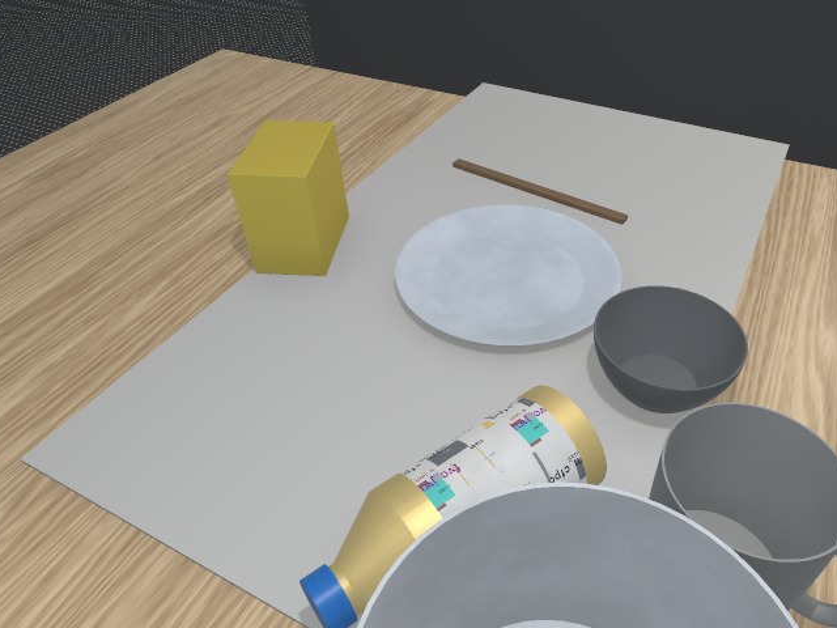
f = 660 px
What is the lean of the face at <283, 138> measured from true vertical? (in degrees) 90°.
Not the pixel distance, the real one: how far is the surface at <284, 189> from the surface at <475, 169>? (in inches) 8.9 in.
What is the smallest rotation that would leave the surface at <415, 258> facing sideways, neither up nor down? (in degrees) 68°.
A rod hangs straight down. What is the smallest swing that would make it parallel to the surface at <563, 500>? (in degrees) 0°.
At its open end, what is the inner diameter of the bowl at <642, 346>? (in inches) 3.6 in.
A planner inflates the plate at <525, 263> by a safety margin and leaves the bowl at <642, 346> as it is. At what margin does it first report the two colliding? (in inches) 0.9 in.
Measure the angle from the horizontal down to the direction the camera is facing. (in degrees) 42°.
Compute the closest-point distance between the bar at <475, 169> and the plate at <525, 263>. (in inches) 1.3 in.
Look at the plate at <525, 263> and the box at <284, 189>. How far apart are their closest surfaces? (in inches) 2.3 in.
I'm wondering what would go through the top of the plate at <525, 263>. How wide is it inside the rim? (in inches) 6.8 in.
